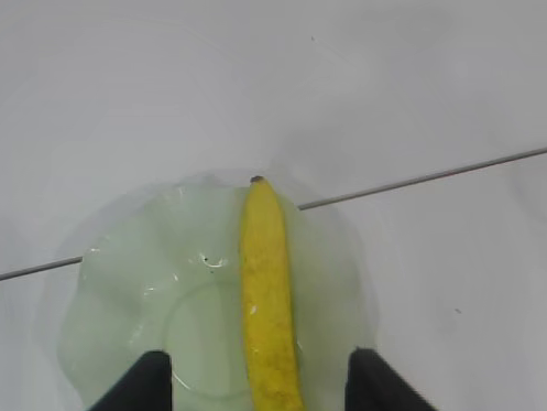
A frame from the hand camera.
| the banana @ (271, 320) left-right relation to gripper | Right |
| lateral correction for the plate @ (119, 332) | Left |
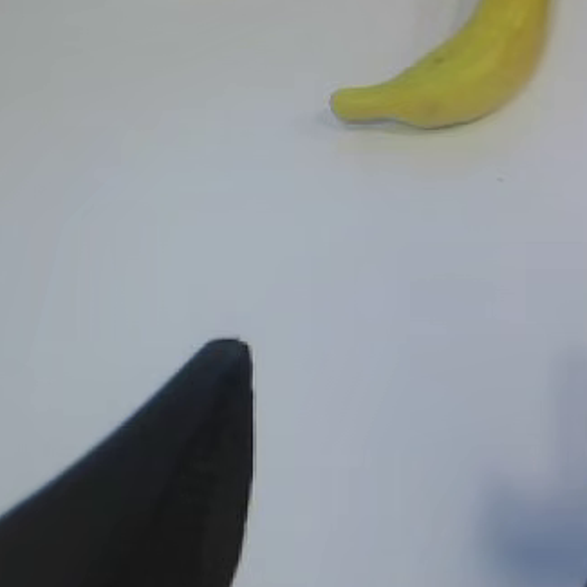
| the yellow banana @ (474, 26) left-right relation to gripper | Right |
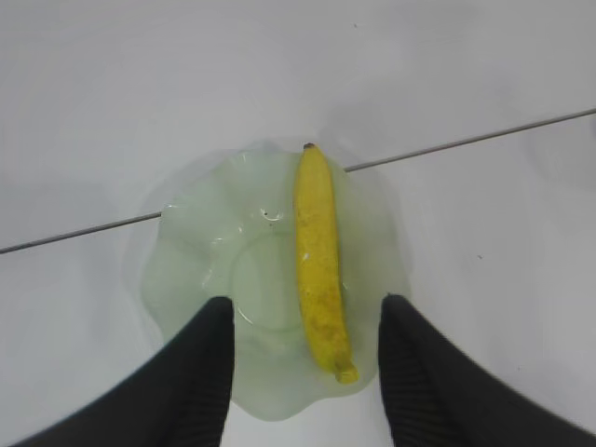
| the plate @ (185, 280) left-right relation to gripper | Left |
